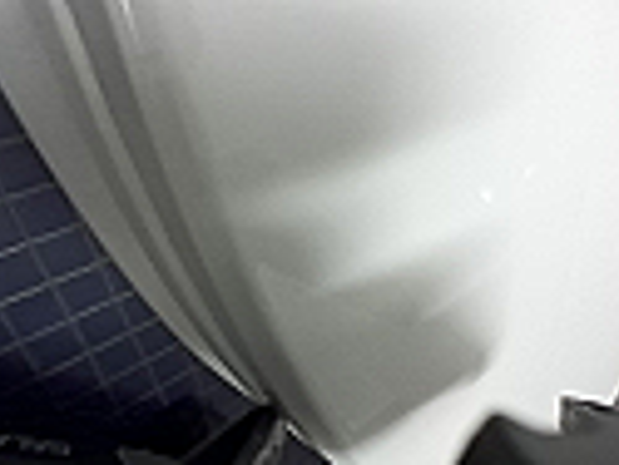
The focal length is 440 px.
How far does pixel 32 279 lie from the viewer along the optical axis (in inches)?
20.44

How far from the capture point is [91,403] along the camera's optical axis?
59.8cm

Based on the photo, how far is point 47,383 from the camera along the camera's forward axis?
55.8 centimetres

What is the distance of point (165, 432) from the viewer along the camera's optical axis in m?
0.650

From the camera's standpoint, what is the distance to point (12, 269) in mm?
506

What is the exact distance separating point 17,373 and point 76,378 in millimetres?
65

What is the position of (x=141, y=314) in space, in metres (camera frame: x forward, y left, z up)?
(0.606, 0.222, -0.109)

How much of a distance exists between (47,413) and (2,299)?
162 millimetres

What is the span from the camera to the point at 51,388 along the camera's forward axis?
56.2 cm

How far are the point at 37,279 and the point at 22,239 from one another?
49 mm

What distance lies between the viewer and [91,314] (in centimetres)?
56.8

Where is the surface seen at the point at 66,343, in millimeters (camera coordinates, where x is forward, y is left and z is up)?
(559, 294, -136)

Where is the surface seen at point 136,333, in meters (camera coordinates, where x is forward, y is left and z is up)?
(0.609, 0.230, -0.136)

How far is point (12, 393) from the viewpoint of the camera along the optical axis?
537 millimetres

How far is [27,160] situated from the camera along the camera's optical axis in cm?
48.7
